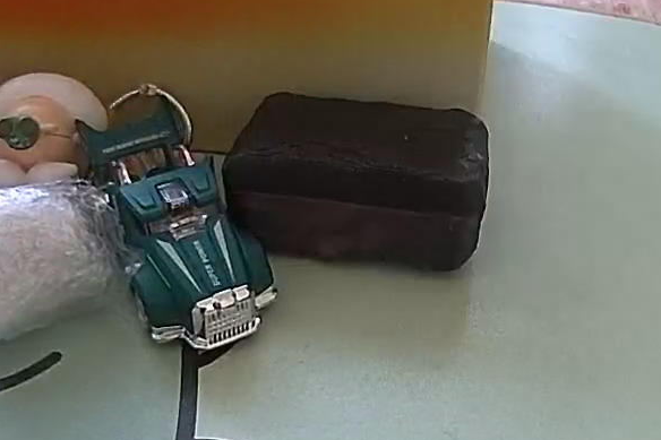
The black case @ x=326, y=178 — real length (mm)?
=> around 62 millimeters
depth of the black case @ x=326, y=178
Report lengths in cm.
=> around 16.0 centimeters
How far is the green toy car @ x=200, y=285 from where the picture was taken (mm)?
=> around 142 millimeters
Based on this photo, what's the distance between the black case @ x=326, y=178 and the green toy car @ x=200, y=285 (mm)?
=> around 40 millimeters
